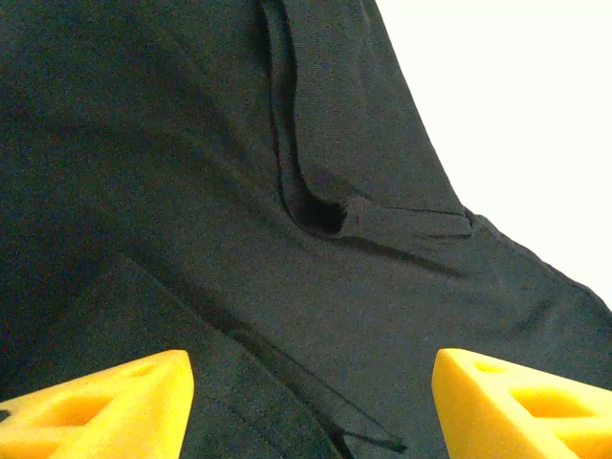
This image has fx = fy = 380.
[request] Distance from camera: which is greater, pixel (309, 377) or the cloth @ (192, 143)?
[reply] pixel (309, 377)
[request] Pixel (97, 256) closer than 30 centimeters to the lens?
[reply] yes
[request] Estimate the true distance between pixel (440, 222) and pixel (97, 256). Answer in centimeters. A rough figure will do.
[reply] roughly 20 centimeters
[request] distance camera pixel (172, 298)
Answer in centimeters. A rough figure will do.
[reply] roughly 13 centimeters
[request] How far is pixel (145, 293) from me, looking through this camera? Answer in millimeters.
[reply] roughly 128 millimeters
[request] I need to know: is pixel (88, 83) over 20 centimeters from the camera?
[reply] no
